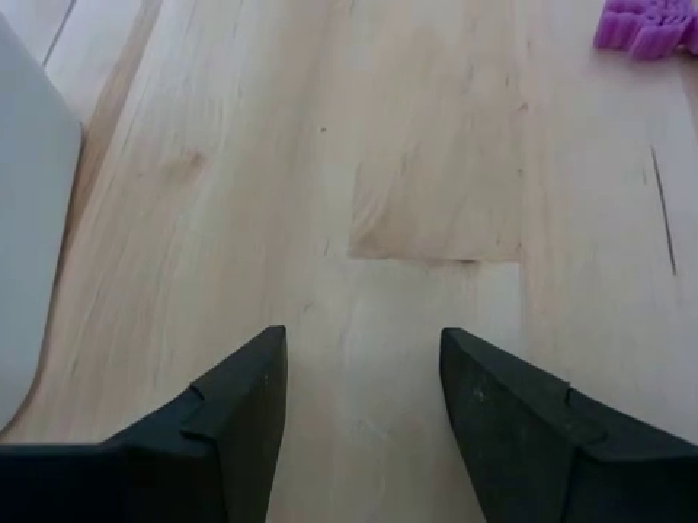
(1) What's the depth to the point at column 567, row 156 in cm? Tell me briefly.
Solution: I'd say 13.0 cm.
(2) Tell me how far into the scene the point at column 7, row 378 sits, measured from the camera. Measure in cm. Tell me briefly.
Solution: 11.3 cm, roughly.
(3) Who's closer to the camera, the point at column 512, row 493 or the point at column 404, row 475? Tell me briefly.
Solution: The point at column 512, row 493, it seems.
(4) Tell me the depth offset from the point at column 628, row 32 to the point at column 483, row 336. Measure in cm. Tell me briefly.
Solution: -2.6 cm, approximately.
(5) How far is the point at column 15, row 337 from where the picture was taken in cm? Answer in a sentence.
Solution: The camera is 11.6 cm from the point at column 15, row 337.
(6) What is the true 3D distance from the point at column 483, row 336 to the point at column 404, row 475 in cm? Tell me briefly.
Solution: I get 3.6 cm.
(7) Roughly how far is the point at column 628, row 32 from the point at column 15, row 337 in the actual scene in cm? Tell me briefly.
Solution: That's roughly 18.8 cm.
